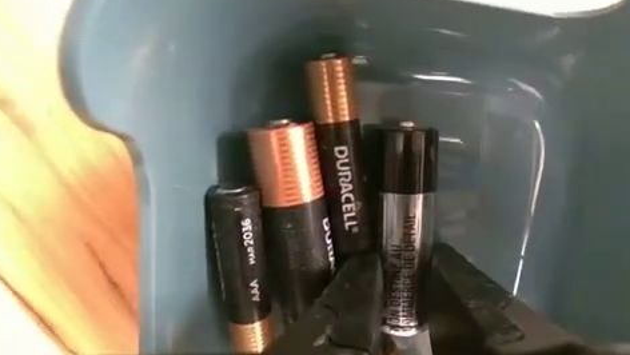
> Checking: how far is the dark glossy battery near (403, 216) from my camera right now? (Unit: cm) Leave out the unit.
9.9
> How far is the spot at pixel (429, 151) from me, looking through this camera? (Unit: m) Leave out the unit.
0.100
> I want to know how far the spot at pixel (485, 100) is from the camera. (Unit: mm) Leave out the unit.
112
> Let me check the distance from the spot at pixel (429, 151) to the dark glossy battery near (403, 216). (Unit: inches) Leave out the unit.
0.6
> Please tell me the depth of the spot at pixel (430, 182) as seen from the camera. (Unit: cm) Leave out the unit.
10.0
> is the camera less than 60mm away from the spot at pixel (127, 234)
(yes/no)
no
